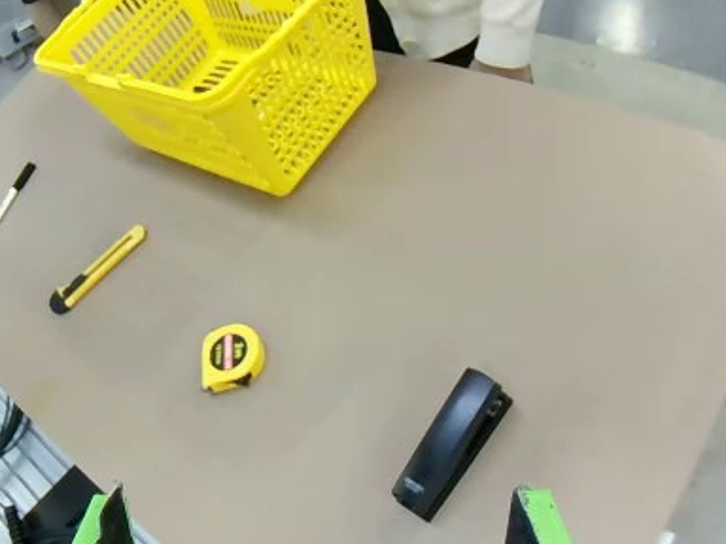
measured depth of the spot at x=403, y=433: 0.552 m
measured depth of the spot at x=53, y=303: 0.749 m
measured depth of the spot at x=114, y=340: 0.701 m
measured depth of the spot at x=367, y=210: 0.691 m
measured depth of the spot at x=651, y=526: 0.453 m
measured depth of the spot at x=668, y=244: 0.571 m
